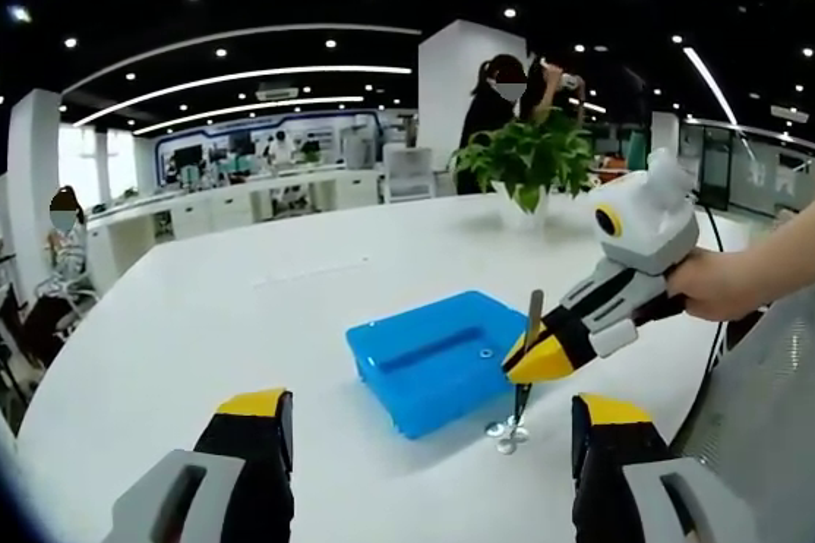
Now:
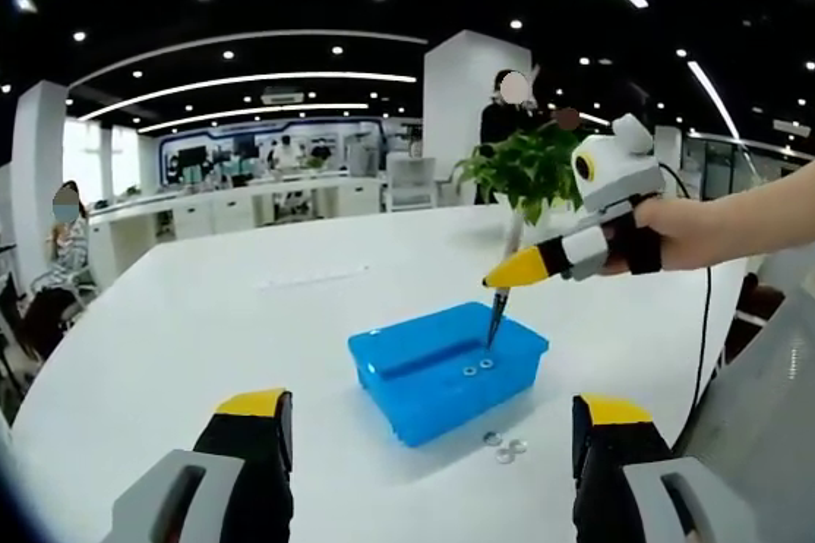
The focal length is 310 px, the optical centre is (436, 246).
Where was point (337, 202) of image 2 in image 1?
[335, 195]
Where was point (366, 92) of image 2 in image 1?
[361, 85]
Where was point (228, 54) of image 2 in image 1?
[221, 52]
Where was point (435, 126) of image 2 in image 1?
[430, 116]
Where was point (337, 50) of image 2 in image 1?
[330, 44]
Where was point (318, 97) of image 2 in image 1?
[313, 91]
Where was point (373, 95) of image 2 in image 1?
[368, 88]
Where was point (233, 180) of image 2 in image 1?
[230, 178]
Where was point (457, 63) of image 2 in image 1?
[451, 53]
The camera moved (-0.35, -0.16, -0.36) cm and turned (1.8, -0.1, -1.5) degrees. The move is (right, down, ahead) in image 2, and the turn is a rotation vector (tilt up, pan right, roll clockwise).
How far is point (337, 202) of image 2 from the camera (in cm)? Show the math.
In image 1: (335, 195)
Lens distortion: small
Corrected for the turn = (335, 195) rotated by (-1.8, 0.1, 1.5) degrees = (337, 202)
Parallax in x = 337 - 337 = 0 px, too small to triangulate
Estimated depth ≈ 275.5 cm
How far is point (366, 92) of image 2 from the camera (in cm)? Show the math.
In image 1: (361, 85)
Lens distortion: too large to triangulate
Estimated depth ≈ 469.6 cm
